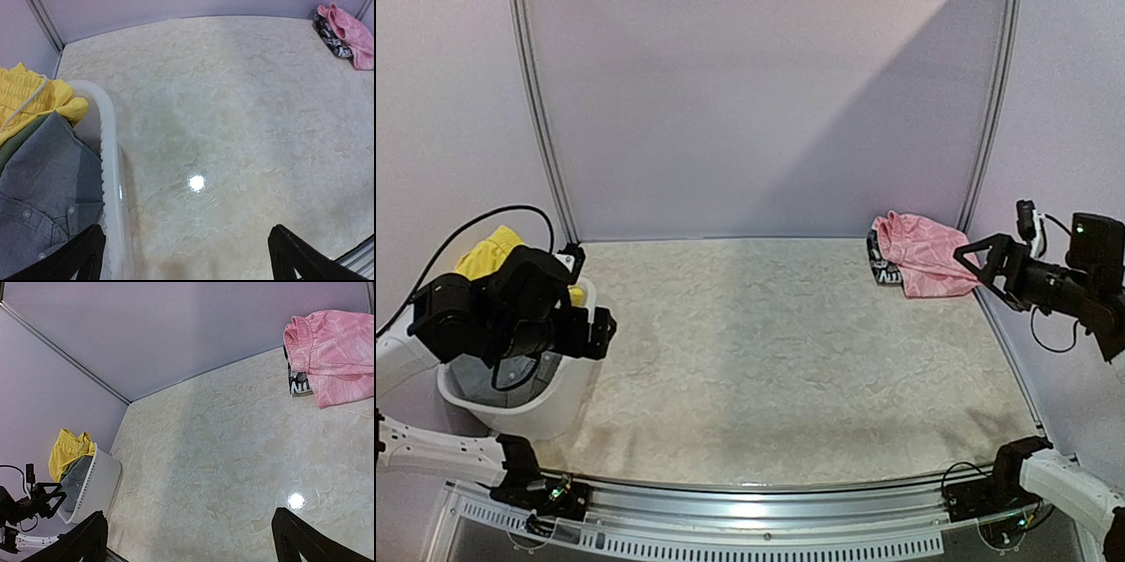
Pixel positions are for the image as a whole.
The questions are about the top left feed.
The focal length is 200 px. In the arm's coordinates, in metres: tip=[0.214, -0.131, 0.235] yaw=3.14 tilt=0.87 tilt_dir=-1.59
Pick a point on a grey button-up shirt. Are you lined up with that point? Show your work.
Grey button-up shirt: at (43, 192)
Spot straight below the gripper: (183, 229)
Gap right in the image: about -0.195 m
Gap up in the image: about 0.033 m
Image right, in the arm's axes = (cos(yaw), sin(yaw)) = (cos(3.14), sin(3.14)) = (-1.000, 0.002)
Image up, in the arm's axes = (-sin(yaw), cos(yaw)) = (-0.002, -1.000)
Move = gap right * image right + gap up * image up = -0.195 * (-1.000, 0.002) + 0.033 * (-0.002, -1.000) = (0.195, -0.033) m
New position = tip + move = (0.214, -0.131) + (0.195, -0.033) = (0.409, -0.164) m
Length of the move = sqrt(0.195^2 + (-0.033)^2) = 0.198 m
Lined up (within 0.02 m)? 0.198 >= 0.02, so no
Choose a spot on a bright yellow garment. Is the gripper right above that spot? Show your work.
Bright yellow garment: at (26, 102)
Spot straight below the gripper: (183, 229)
Gap right in the image: about -0.195 m
Gap up in the image: about 0.126 m
Image right, in the arm's axes = (cos(yaw), sin(yaw)) = (cos(3.14), sin(3.14)) = (-1.000, 0.002)
Image up, in the arm's axes = (-sin(yaw), cos(yaw)) = (-0.002, -1.000)
Move = gap right * image right + gap up * image up = -0.195 * (-1.000, 0.002) + 0.126 * (-0.002, -1.000) = (0.195, -0.126) m
New position = tip + move = (0.214, -0.131) + (0.195, -0.126) = (0.409, -0.257) m
Length of the move = sqrt(0.195^2 + (-0.126)^2) = 0.232 m
Lined up (within 0.02 m)? 0.232 >= 0.02, so no
